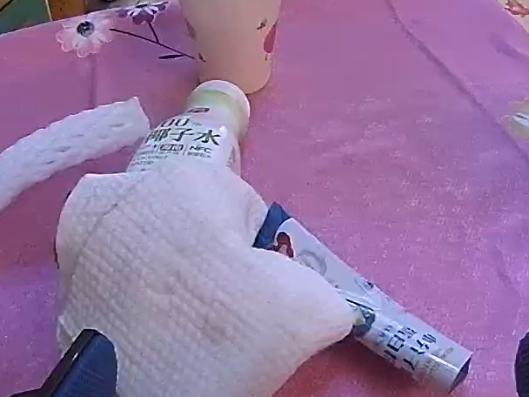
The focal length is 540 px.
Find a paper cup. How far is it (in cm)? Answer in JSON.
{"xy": [228, 23], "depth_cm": 33.3}
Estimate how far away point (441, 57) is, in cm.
41.4
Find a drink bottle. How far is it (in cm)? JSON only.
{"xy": [189, 144], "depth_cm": 24.9}
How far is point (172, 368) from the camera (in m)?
0.16
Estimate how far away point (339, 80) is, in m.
0.39
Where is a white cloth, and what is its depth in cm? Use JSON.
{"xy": [193, 292], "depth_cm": 17.6}
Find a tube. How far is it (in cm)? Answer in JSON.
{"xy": [383, 327], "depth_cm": 20.3}
